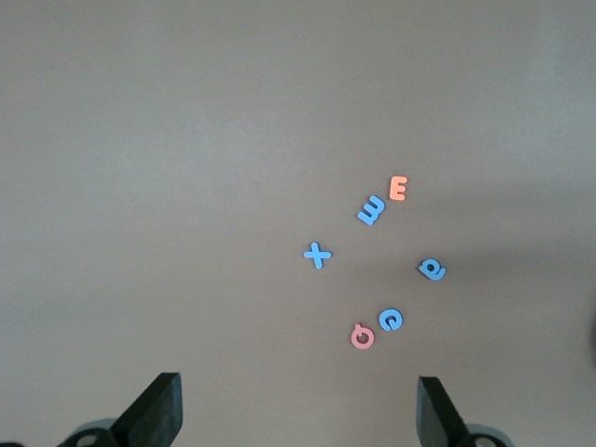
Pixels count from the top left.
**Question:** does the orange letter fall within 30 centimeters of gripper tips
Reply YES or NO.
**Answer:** NO

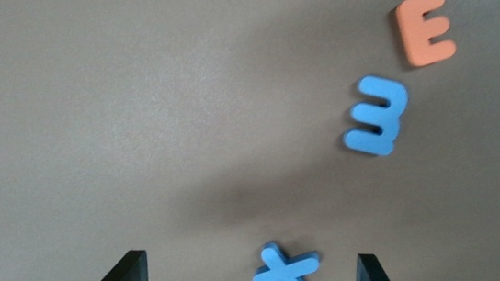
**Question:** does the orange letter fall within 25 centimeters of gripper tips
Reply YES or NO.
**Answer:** YES

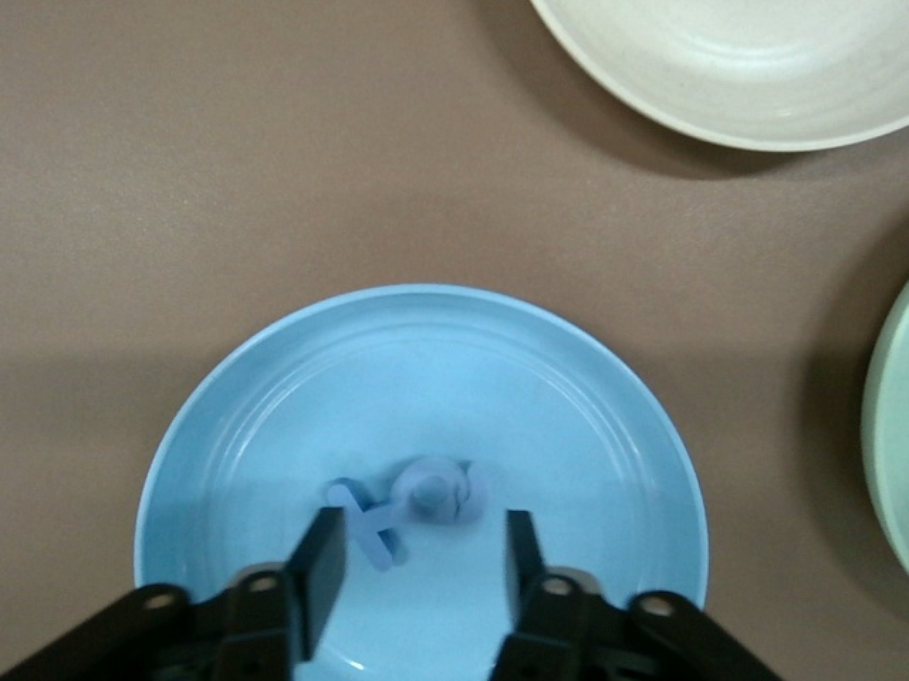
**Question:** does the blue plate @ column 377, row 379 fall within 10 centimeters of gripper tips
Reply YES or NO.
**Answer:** YES

